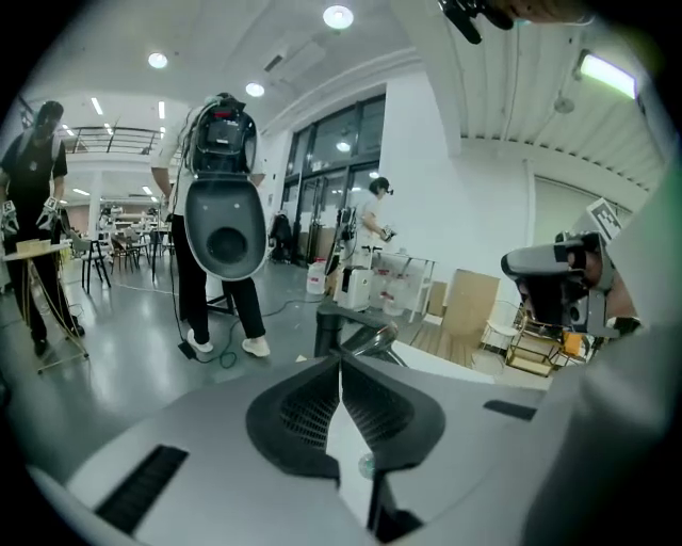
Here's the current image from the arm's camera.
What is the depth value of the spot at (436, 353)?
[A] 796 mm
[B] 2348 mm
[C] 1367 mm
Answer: C
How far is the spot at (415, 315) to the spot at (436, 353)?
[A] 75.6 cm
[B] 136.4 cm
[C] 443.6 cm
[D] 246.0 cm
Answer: A
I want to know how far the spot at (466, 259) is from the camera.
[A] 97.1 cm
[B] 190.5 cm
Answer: B
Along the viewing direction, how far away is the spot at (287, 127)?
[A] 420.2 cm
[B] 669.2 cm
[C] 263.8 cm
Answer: A
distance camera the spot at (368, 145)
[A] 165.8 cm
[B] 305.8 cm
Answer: B
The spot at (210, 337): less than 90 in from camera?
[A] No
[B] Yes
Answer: B
